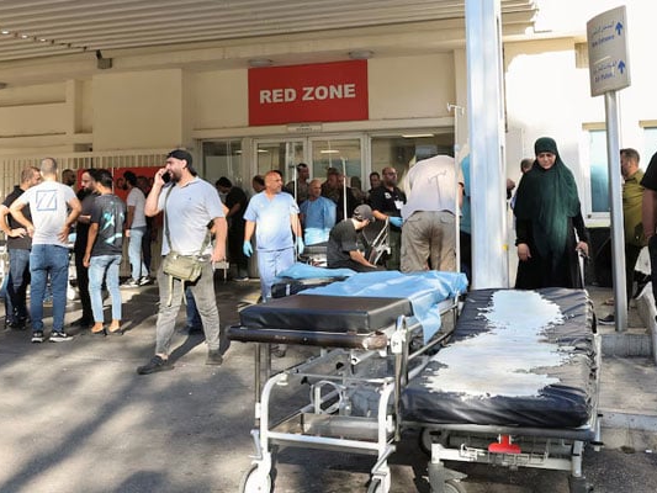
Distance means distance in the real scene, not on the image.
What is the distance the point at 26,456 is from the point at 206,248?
2.55 meters

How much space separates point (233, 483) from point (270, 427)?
0.67m

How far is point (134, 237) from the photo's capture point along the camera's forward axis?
12134 millimetres

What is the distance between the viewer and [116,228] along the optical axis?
8119mm

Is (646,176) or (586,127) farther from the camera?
(586,127)

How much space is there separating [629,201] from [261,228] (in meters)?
3.87

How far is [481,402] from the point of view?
3.03 m

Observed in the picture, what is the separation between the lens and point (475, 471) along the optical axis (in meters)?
4.17

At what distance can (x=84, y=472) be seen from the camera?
14.1ft

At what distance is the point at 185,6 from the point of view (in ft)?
32.9

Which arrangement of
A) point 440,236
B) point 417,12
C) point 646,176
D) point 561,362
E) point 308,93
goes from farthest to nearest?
point 308,93 → point 417,12 → point 440,236 → point 646,176 → point 561,362

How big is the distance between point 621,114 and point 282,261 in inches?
245

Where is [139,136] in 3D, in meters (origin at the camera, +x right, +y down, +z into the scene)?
(-3.48, -2.04, 13.16)

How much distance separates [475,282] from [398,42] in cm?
608

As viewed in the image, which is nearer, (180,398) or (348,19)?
(180,398)

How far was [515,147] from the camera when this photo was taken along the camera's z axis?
1051cm

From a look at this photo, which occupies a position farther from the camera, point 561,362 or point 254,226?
point 254,226

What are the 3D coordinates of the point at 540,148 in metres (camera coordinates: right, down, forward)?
(1.93, -0.89, 6.40)

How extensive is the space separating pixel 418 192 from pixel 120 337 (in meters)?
3.86

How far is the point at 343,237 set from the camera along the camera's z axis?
7.15 m

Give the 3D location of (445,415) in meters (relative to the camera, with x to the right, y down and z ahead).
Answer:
(0.51, 0.74, 3.08)

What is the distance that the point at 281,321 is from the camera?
3497mm

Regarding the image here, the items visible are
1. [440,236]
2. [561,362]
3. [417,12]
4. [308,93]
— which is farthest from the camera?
[308,93]
